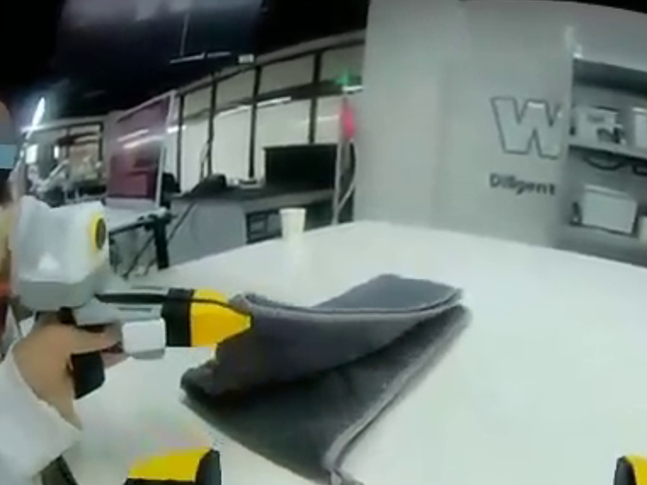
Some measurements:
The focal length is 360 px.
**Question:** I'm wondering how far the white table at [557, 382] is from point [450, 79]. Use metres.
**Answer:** 2.82 m

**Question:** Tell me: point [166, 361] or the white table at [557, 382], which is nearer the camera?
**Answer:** the white table at [557, 382]

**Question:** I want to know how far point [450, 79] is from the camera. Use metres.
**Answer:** 2.59 m

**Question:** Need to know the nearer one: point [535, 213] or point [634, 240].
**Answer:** point [634, 240]

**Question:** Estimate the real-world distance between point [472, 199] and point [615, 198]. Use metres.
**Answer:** 1.14 m

